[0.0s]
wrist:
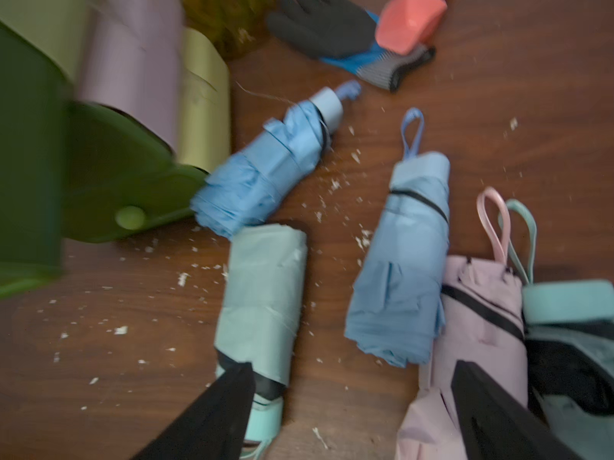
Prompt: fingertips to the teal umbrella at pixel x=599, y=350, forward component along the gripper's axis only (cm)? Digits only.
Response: 4.5

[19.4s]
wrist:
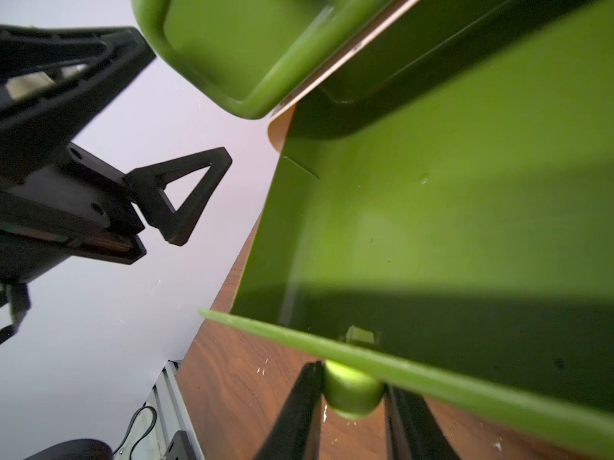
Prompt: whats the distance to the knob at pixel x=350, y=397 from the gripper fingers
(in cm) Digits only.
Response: 1.4

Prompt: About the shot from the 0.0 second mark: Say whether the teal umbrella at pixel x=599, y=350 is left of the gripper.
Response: no

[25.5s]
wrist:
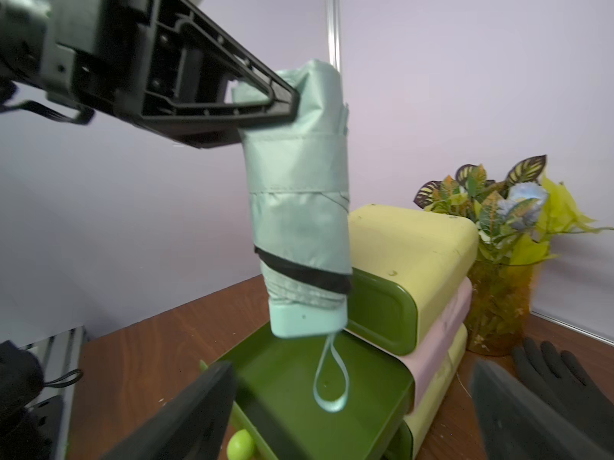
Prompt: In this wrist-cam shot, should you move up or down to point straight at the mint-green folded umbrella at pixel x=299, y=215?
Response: up

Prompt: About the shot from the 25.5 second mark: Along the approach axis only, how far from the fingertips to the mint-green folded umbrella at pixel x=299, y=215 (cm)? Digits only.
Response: 7.8

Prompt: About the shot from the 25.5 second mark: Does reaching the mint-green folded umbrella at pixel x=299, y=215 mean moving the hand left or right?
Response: left

